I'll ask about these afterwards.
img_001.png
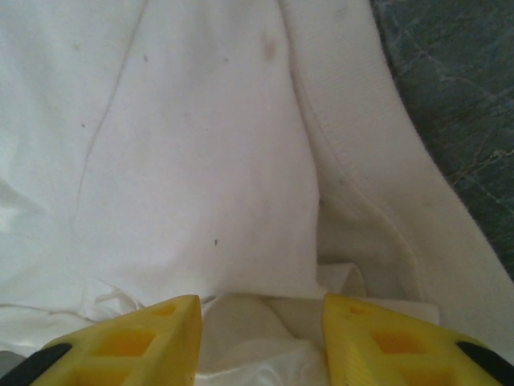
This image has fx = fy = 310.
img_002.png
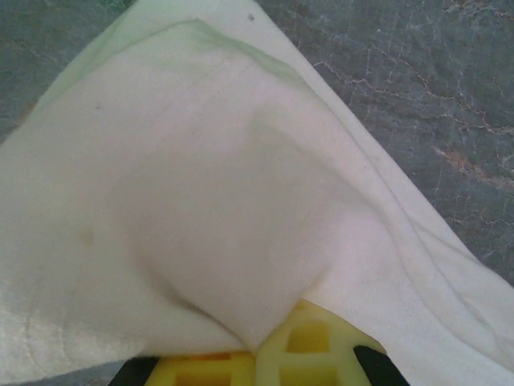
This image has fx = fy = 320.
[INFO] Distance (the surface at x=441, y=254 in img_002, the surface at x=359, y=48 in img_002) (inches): 5.5
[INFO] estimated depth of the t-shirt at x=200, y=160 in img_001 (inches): 4.5
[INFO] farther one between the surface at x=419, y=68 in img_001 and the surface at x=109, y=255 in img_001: surface at x=109, y=255 in img_001
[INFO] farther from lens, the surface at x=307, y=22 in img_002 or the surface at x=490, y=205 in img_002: surface at x=490, y=205 in img_002
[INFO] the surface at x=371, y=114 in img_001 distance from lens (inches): 3.4
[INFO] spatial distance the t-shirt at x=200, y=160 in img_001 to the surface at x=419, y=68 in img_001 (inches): 2.9
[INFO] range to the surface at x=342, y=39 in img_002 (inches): 6.6
